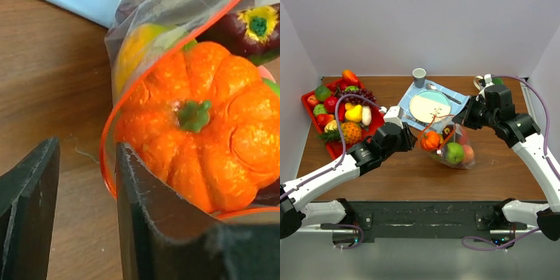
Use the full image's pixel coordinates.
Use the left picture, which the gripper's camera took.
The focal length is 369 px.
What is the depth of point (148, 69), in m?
0.165
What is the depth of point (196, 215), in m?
0.077
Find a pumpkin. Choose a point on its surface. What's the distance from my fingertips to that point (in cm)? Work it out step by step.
Where the fingertips would meet: at (86, 149), depth ≈ 14.8 cm
Pumpkin: at (205, 124), depth ≈ 16.0 cm
Ahead = object depth - fingertip depth = 16.0 - 14.8 = 1.2 cm
Right of the fingertips ≈ 5.1 cm
Down from the fingertips ≈ -0.9 cm
Distance = √(ahead² + right² + down²) = √(1.2² + 5.1² + (-0.9)²) = 5.3 cm
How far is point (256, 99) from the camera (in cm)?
15.8
